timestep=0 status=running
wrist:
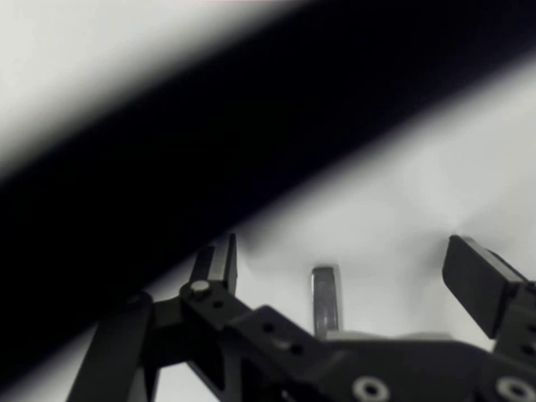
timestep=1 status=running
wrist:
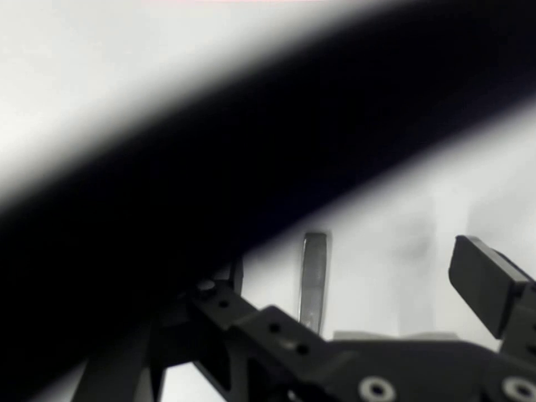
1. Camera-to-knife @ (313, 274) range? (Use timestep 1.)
~17.2 cm
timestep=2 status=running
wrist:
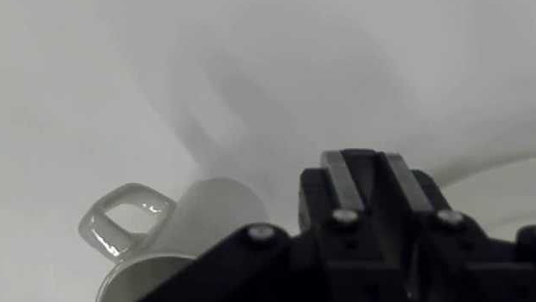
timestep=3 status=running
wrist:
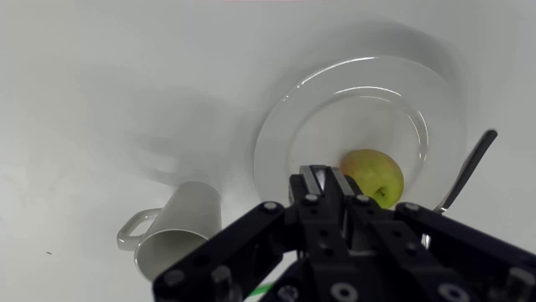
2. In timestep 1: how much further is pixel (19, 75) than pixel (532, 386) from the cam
~6.2 cm
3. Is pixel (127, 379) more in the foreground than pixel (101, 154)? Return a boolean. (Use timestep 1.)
True
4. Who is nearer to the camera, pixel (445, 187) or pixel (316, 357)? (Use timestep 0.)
Pixel (316, 357)
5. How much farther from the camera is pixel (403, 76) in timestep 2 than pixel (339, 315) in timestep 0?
16.6 cm
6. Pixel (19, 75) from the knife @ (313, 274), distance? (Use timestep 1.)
~13.6 cm
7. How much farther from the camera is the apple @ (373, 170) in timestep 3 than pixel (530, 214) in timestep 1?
14.2 cm
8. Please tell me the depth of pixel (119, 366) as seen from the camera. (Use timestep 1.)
~8.4 cm
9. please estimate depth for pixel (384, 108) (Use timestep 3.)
~33.4 cm
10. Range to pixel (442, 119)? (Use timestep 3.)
~33.6 cm
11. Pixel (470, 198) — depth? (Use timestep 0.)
~15.0 cm
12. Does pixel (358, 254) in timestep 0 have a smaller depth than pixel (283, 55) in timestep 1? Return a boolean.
False
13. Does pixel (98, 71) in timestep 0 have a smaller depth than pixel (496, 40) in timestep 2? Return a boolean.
True
